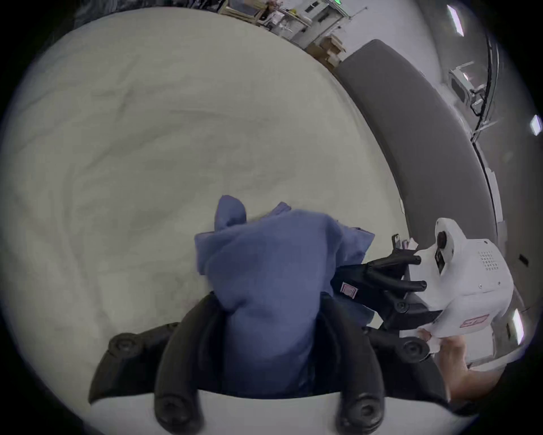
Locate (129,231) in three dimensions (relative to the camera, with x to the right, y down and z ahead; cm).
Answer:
(-11.5, 1.0, 9.7)

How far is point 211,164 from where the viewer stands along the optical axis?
0.498 ft

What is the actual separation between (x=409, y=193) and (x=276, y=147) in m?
0.763

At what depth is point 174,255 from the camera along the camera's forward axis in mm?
114

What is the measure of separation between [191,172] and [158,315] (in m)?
0.131

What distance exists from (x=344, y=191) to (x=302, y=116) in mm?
174

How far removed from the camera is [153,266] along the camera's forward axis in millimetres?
103

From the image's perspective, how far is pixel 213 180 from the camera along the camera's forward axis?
0.149 m

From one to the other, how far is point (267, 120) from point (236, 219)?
16.6 cm

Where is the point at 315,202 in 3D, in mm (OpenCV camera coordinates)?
(63, -22, 224)

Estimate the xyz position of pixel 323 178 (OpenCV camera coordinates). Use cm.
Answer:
(8.7, -6.7, 25.4)

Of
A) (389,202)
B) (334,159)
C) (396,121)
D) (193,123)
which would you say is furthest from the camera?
(396,121)

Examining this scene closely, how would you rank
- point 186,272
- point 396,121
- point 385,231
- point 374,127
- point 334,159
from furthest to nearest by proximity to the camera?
point 374,127
point 396,121
point 385,231
point 334,159
point 186,272

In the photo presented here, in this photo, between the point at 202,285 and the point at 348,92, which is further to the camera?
the point at 348,92

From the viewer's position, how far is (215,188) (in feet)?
0.486

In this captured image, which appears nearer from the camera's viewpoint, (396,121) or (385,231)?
(385,231)

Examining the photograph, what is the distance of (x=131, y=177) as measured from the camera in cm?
10.4

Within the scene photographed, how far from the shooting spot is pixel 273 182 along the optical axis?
0.624 ft

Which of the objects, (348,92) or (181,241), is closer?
(181,241)

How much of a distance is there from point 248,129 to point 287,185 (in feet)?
0.301

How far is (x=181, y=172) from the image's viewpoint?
0.133m

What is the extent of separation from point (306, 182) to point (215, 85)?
0.681 feet

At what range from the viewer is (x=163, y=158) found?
124mm
